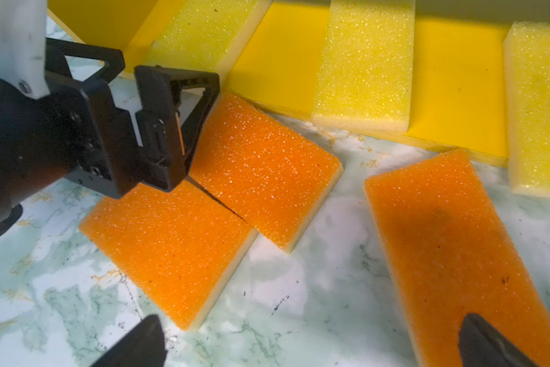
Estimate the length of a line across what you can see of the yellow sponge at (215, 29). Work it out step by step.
True size ≈ 7.1 cm
Opposite edges: (182, 6), (243, 48)
Size in pixels = √((243 − 182)² + (48 − 6)²) = 74 px
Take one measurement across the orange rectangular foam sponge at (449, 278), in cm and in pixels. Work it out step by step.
True size ≈ 6.9 cm
Opposite edges: (398, 295), (518, 256)
Size in pixels = √((518 − 398)² + (295 − 256)²) = 126 px
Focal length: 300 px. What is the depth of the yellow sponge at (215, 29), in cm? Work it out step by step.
Depth = focal length × true size / size in pixels = 300 × 7.1 / 74 = 28.8 cm
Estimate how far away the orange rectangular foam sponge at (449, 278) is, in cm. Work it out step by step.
Depth = focal length × true size / size in pixels = 300 × 6.9 / 126 = 16.4 cm
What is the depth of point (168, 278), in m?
0.200
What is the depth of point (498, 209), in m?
0.202
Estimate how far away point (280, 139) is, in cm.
22.7
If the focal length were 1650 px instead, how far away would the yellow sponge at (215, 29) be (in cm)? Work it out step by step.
Depth = focal length × true size / size in pixels = 1650 × 7.1 / 74 = 158.3 cm
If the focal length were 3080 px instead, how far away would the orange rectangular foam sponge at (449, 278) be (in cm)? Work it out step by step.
Depth = focal length × true size / size in pixels = 3080 × 6.9 / 126 = 168.7 cm
